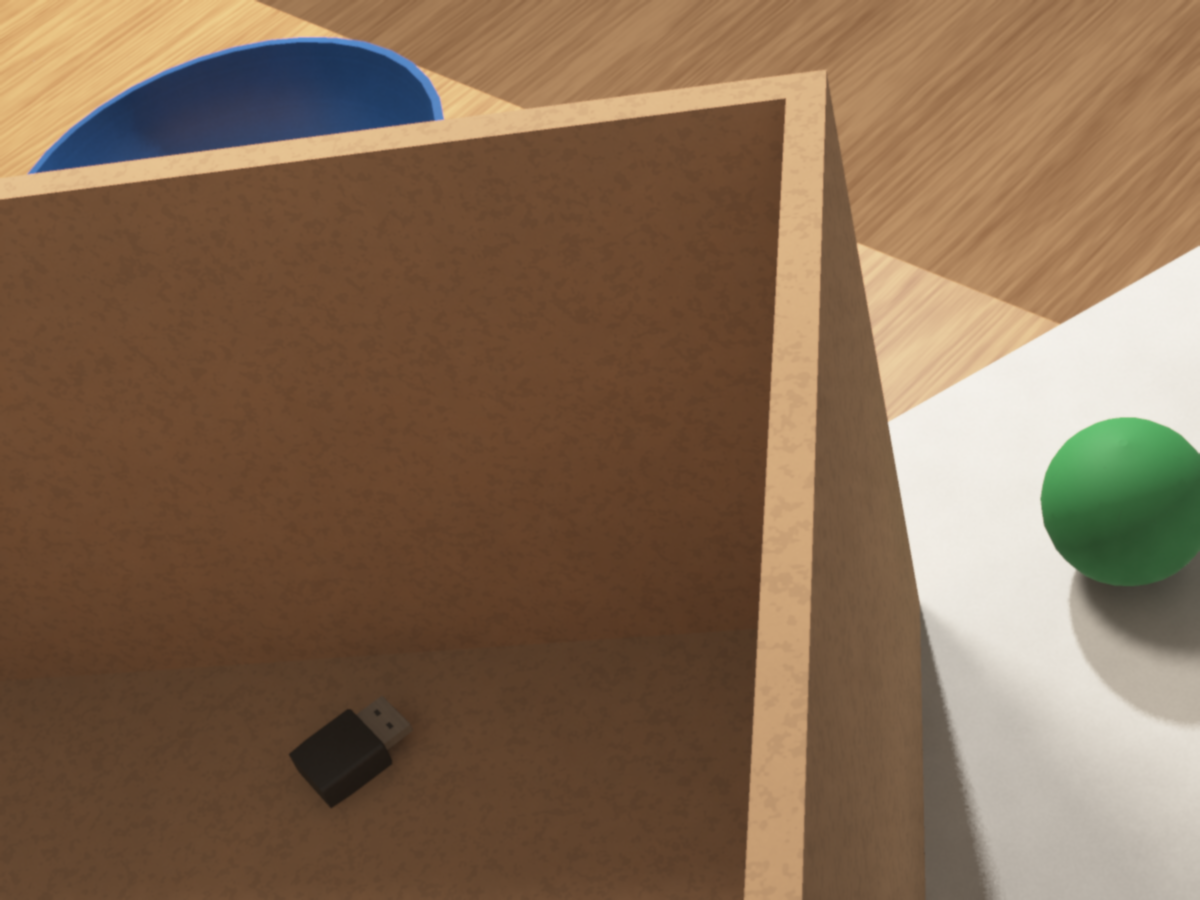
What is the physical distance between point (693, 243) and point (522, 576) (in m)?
0.12

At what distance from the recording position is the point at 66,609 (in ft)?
1.82

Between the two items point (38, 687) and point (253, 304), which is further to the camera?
point (38, 687)

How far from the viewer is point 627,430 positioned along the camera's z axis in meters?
0.48

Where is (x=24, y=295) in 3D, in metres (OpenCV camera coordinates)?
(-0.134, -0.036, 0.469)

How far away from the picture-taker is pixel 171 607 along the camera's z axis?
549 millimetres

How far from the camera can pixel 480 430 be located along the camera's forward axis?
1.598ft

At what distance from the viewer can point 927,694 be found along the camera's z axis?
1.665ft

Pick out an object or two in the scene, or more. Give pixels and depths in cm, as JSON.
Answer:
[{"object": "ball", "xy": [1124, 501], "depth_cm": 48.8}]

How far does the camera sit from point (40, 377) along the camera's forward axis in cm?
48.8

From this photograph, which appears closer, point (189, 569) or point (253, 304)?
point (253, 304)

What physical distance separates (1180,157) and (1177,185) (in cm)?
3.4

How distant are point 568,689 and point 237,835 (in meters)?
0.09

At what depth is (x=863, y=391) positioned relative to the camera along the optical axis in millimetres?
429

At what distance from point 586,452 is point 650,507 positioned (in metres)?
0.02

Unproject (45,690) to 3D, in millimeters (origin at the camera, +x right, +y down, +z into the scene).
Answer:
(-158, 69, 574)

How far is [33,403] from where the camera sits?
49.5 cm

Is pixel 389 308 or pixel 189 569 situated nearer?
pixel 389 308
